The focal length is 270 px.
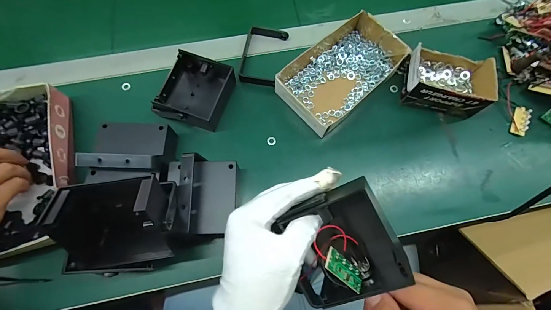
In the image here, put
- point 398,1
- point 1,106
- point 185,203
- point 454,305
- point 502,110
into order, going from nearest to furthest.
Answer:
1. point 454,305
2. point 185,203
3. point 1,106
4. point 502,110
5. point 398,1

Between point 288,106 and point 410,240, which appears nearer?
point 288,106

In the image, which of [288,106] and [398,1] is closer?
[288,106]

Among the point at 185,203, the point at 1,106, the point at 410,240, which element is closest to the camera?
the point at 185,203

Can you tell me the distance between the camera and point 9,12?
1.965 ft

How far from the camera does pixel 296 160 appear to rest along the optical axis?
1.203 ft

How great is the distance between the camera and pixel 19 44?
0.627 meters

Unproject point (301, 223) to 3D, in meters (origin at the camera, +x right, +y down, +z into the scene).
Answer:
(0.022, 0.059, 0.230)

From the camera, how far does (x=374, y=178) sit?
1.179ft

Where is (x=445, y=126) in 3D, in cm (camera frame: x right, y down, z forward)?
(24.2, -4.1, 38.3)

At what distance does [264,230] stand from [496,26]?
0.502m

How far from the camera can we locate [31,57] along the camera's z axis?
0.647 meters

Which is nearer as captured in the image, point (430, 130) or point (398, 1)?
point (430, 130)

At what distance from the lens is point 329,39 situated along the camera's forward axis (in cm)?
41.4

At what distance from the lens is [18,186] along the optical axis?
0.304 m

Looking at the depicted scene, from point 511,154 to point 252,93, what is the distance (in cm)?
37.1

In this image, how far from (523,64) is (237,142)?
0.376 meters

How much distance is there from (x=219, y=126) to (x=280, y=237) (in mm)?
206

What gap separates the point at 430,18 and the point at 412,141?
0.223m

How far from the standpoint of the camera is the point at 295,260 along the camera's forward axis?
21.1 centimetres

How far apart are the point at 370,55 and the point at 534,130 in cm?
25.2

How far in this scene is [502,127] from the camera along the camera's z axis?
0.382 meters

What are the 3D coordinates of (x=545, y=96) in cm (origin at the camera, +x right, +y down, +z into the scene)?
(38.2, -8.2, 38.0)
